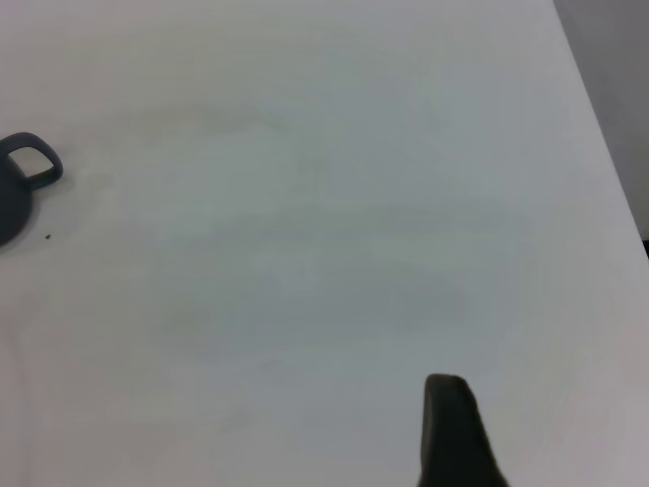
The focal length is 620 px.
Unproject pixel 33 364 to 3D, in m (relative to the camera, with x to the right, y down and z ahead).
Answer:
(-0.226, 0.092, 0.494)

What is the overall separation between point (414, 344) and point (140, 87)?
15.00 inches

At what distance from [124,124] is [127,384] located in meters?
0.266

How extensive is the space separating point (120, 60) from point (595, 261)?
510 mm

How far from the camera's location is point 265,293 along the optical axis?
1.721ft

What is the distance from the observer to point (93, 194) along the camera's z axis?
0.573 meters

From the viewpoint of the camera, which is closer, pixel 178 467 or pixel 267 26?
pixel 178 467

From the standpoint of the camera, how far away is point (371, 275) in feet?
1.751

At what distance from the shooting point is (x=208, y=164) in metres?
0.591

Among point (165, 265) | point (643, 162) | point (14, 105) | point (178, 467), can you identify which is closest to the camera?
point (178, 467)

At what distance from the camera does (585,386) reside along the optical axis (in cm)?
48.9

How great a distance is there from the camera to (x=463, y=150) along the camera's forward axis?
1.974 ft

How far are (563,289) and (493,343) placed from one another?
0.082 meters

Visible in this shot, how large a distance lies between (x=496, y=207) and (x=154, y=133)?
335mm

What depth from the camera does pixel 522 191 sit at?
57.9 cm

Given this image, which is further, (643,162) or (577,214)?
(643,162)

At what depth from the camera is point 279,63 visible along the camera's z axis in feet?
2.153

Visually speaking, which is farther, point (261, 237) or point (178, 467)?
point (261, 237)

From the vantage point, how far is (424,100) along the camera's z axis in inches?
24.88

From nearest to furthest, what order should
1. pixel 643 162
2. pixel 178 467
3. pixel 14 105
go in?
pixel 178 467, pixel 14 105, pixel 643 162

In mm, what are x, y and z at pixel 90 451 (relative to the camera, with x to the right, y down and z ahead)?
(-169, 151, 461)

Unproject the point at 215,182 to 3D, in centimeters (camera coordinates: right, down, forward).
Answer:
(-9.7, -6.3, 58.1)

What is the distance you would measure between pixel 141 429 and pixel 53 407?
7.2 cm
